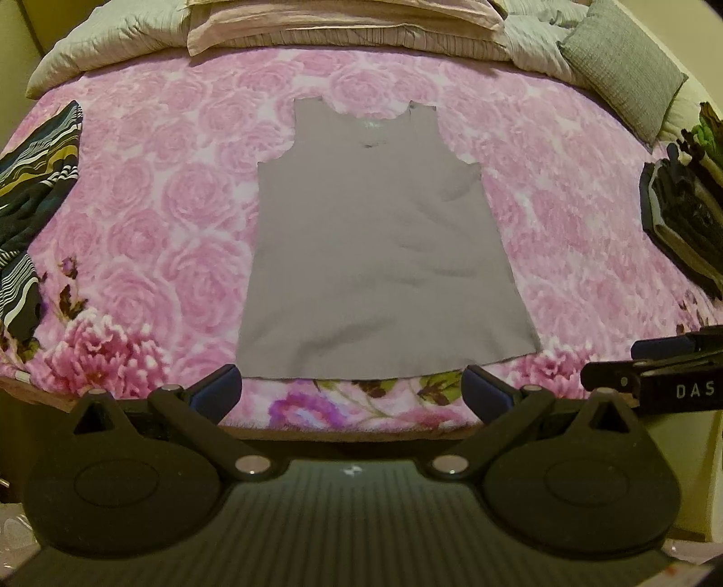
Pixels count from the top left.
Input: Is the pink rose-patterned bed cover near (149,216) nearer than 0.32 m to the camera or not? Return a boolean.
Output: false
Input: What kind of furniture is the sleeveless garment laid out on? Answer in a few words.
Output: A bed
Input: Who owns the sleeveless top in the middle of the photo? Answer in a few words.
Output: Can't tell from the photo
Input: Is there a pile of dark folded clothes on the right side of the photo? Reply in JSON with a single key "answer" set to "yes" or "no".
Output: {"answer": "yes"}
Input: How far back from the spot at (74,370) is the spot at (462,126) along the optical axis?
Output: It's 0.227 m deeper.
